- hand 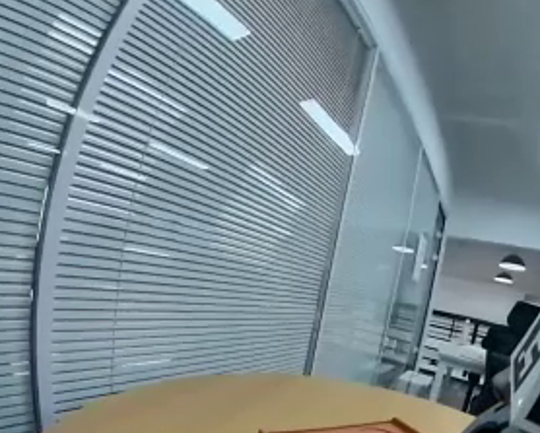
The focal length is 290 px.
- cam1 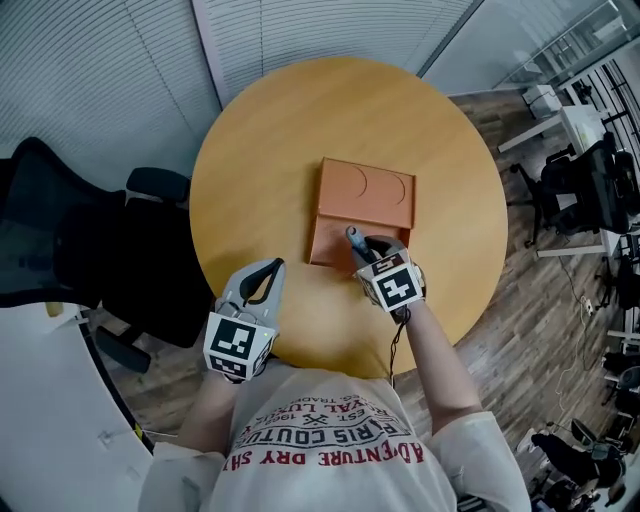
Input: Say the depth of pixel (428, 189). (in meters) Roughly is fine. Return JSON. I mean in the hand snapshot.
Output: {"result_m": 2.9}
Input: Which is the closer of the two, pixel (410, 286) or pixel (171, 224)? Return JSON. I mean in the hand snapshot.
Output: {"result": "pixel (171, 224)"}
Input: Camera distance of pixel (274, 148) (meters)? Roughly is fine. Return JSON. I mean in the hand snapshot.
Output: {"result_m": 1.1}
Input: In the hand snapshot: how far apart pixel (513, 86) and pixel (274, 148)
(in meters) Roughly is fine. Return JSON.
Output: {"result_m": 3.2}
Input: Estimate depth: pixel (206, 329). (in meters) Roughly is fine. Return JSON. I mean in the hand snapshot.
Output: {"result_m": 0.9}
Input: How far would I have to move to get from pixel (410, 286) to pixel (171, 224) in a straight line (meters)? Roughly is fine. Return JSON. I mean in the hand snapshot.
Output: {"result_m": 2.6}
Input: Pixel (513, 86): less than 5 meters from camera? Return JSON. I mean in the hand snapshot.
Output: {"result": true}
